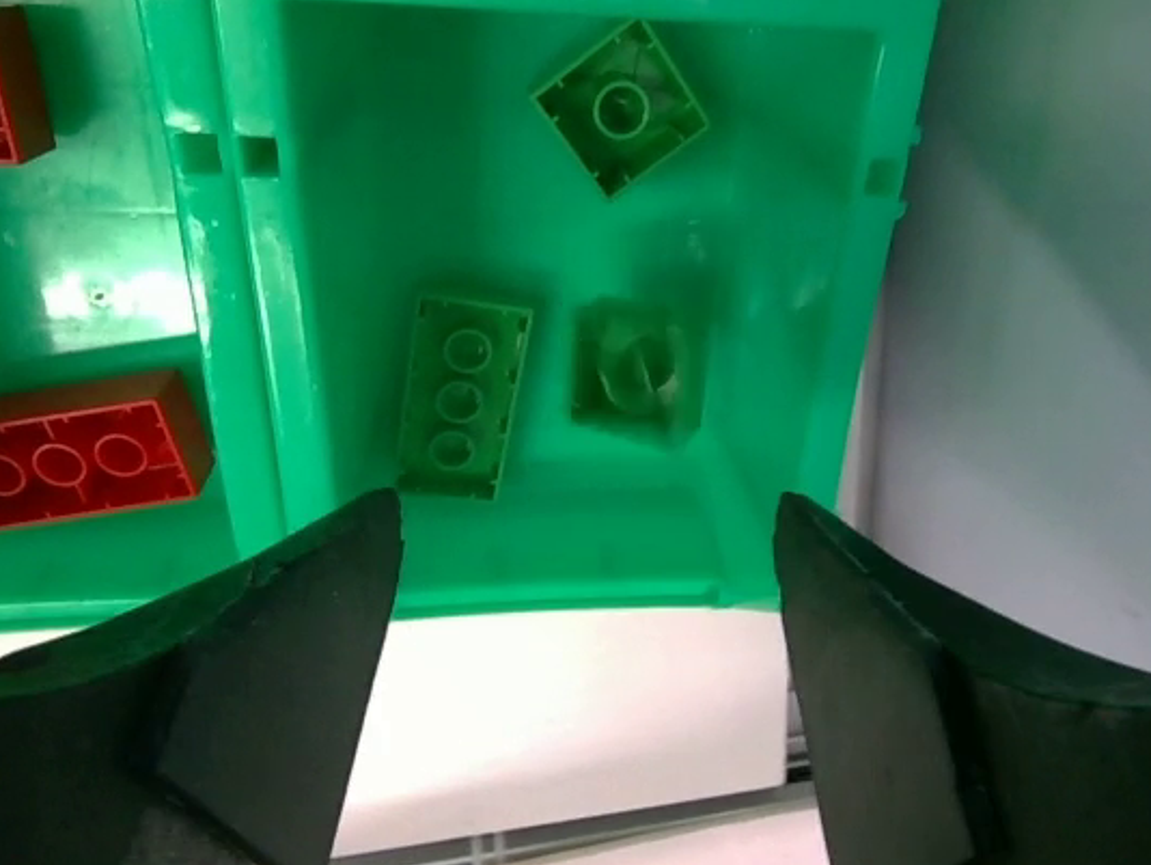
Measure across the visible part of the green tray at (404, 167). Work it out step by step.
Real size ≈ 11.8 cm
Edge pixels: (255, 263), (874, 300)
Size in the image = √((874 − 255)² + (300 − 263)²) = 620 px
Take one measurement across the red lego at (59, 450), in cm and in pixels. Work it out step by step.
Real size ≈ 3.5 cm
Edge pixels: (50, 388), (70, 516)
Size in the image = √((70 − 50)² + (516 − 388)²) = 130 px
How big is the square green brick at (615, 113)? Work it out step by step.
Real size ≈ 3.0 cm
Edge pixels: (571, 147), (676, 68)
Size in the image = √((676 − 571)² + (147 − 68)²) = 131 px
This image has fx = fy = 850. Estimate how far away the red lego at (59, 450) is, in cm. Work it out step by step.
Depth = focal length × real size / size in the image = 850 × 3.5 / 130 = 22.9 cm
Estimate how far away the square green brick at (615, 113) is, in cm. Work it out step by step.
Depth = focal length × real size / size in the image = 850 × 3.0 / 131 = 19.5 cm
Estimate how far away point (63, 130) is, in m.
0.204
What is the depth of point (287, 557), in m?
0.109
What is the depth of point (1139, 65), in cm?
16.3
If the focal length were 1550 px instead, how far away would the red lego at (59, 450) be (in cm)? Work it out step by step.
Depth = focal length × real size / size in the image = 1550 × 3.5 / 130 = 41.7 cm
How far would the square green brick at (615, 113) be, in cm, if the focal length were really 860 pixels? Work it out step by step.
Depth = focal length × real size / size in the image = 860 × 3.0 / 131 = 19.7 cm
